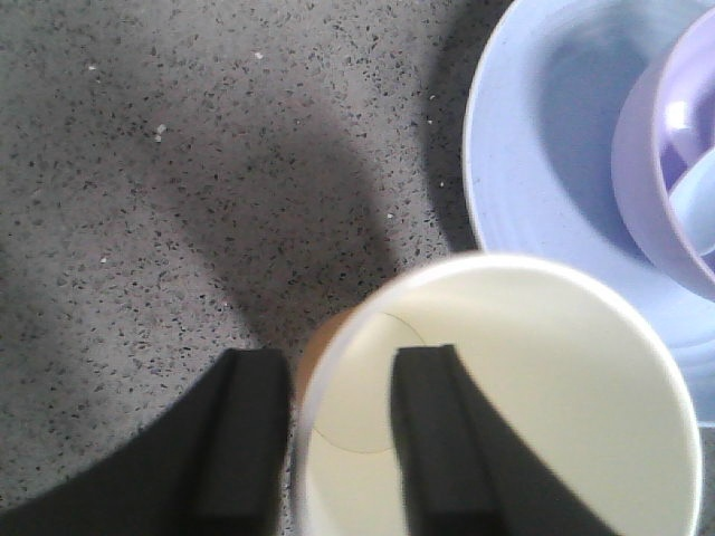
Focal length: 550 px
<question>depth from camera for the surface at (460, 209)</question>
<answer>25.3 cm</answer>
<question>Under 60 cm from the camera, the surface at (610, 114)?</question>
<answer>Yes</answer>
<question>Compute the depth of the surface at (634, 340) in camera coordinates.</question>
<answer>12.3 cm</answer>
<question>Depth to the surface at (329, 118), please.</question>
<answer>24.7 cm</answer>
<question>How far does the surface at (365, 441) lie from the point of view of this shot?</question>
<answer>20.4 cm</answer>
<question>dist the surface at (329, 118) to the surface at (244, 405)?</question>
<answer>18.1 cm</answer>
